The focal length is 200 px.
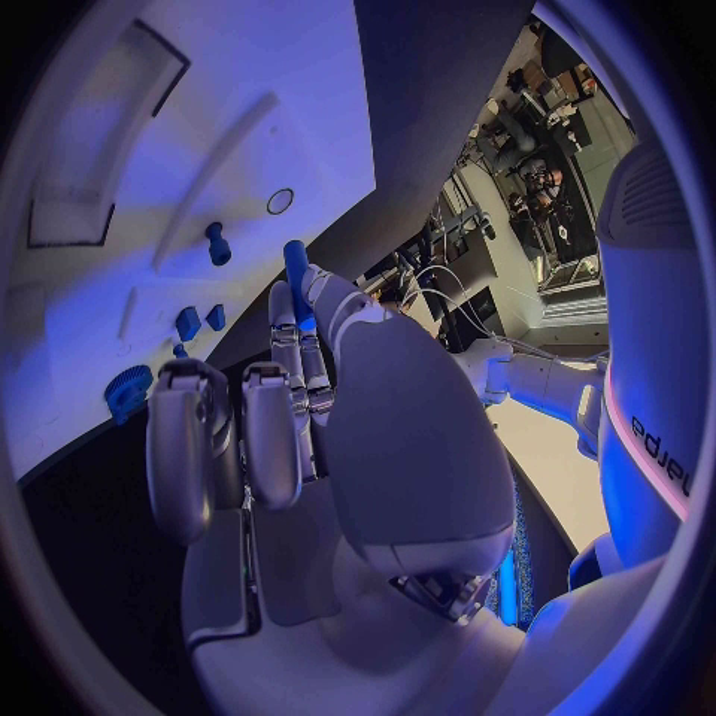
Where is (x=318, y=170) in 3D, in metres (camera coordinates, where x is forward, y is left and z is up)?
(0.127, 0.026, 0.114)

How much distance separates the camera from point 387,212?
292 mm

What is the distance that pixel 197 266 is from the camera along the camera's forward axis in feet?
0.381

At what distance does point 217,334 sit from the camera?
0.811 feet

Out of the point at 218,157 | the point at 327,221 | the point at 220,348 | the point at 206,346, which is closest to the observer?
the point at 218,157

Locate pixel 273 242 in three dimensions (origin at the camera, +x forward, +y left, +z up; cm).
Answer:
(16.8, 7.3, 8.6)

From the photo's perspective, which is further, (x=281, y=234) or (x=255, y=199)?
(x=281, y=234)

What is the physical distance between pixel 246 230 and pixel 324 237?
0.131 m

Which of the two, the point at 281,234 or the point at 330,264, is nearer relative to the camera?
the point at 281,234

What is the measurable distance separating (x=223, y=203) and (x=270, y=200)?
3.7 centimetres

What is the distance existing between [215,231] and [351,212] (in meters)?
0.171

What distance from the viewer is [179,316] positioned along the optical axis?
13.9 centimetres

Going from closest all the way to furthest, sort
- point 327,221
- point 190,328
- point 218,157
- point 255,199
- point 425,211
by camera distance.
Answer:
point 218,157, point 255,199, point 190,328, point 327,221, point 425,211

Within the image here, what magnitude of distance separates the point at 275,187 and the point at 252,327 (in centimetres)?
27.8

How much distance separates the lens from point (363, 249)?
391mm

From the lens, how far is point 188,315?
0.458ft

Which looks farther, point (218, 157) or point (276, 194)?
point (276, 194)

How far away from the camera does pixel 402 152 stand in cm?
16.6

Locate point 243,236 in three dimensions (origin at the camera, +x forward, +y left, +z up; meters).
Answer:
(0.130, 0.083, 0.074)

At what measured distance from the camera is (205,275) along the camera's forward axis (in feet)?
0.430

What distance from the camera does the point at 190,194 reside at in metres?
0.071

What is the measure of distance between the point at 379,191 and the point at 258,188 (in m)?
0.169

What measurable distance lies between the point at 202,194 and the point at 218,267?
0.070 m
